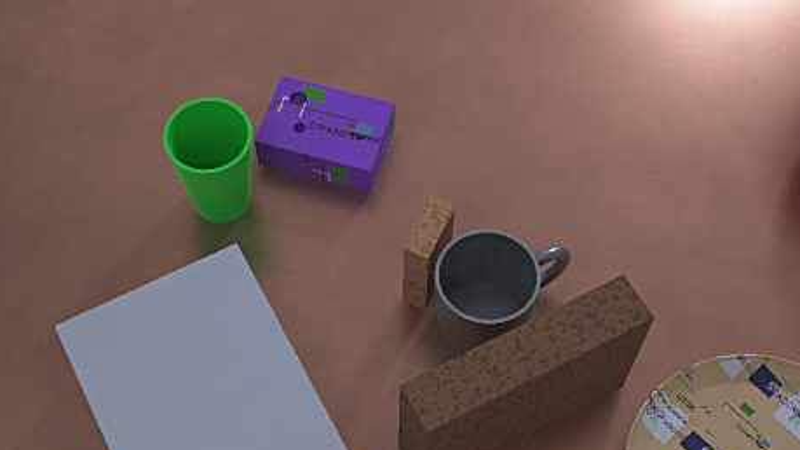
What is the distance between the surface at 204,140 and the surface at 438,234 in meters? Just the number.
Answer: 0.212
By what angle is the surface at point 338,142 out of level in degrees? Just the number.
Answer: 0
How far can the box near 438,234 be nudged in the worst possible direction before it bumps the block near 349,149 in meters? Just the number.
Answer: 0.070
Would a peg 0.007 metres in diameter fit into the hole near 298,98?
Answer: Yep
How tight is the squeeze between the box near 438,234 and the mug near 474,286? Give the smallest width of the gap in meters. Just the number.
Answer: 0.004
